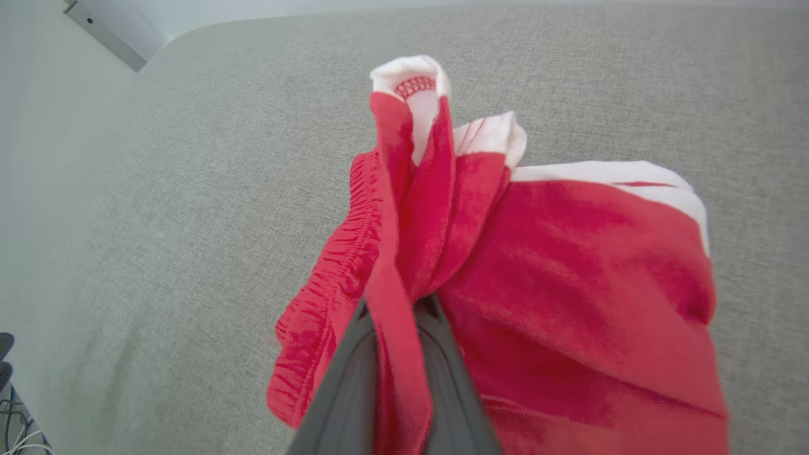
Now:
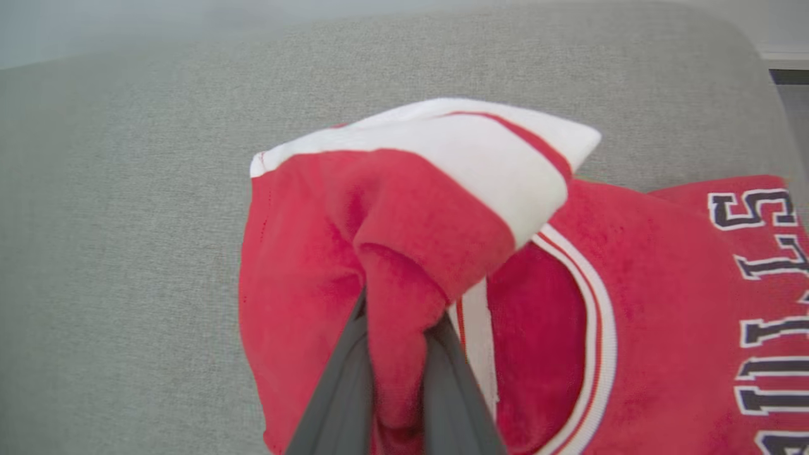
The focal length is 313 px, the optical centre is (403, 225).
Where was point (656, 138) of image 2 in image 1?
out of view
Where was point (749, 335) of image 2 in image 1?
out of view
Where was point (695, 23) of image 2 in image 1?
out of view
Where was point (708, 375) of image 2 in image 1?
out of view
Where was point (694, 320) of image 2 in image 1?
out of view
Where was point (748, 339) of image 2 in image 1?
out of view
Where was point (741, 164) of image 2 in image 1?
out of view
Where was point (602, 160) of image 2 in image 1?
out of view
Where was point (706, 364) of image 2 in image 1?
out of view
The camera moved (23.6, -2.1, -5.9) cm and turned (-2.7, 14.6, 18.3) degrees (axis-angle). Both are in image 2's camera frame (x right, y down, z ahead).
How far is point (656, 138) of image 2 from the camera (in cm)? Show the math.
Match in image 1: out of view, so can't triangulate
Estimated depth: about 19.6 cm
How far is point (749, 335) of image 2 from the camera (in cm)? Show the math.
Match in image 1: out of view, so can't triangulate
Estimated depth: about 13.5 cm
